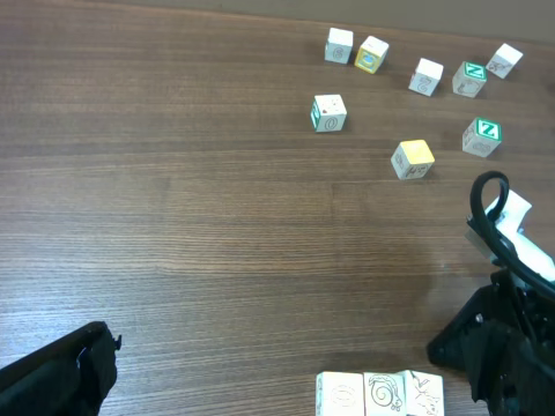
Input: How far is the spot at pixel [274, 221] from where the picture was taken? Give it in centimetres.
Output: Approximately 36.4 centimetres.
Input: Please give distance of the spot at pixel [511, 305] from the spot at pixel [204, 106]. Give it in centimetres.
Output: They're about 35.3 centimetres apart.
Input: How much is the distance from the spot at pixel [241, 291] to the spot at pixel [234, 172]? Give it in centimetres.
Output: Approximately 12.5 centimetres.
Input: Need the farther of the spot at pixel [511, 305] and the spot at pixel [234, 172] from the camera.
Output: The farther one is the spot at pixel [234, 172].
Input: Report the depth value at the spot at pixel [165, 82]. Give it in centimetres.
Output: 44.3 centimetres.
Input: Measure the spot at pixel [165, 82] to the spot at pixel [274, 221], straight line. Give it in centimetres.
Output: About 21.8 centimetres.
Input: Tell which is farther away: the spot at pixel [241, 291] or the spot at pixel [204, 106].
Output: Probably the spot at pixel [204, 106].
